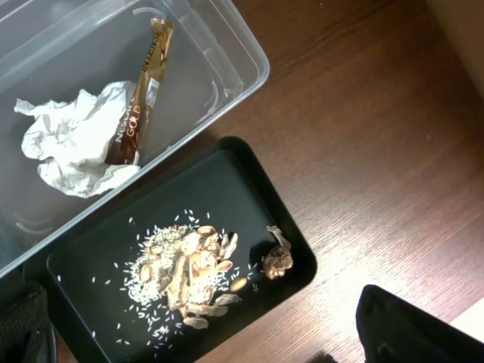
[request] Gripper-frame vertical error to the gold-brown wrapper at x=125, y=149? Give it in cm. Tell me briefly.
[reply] Move the gripper 3.8 centimetres down.
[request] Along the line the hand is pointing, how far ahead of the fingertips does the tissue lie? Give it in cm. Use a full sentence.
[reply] Moving straight along its axis, the tool tip reaches the level of the tissue after 23.2 centimetres.
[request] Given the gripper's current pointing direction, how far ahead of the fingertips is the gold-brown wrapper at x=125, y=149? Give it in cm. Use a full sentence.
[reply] Along the tool axis, the gold-brown wrapper sits beyond the tool tip by 24.2 centimetres.
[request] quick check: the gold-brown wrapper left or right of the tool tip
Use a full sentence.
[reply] From the hand's current position, the gold-brown wrapper is to the left.
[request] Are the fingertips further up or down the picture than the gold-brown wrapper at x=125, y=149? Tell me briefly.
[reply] In the picture, the fingertips appear further down.
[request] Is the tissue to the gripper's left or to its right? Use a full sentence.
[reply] The lateral correction needed for the tissue is to the left.
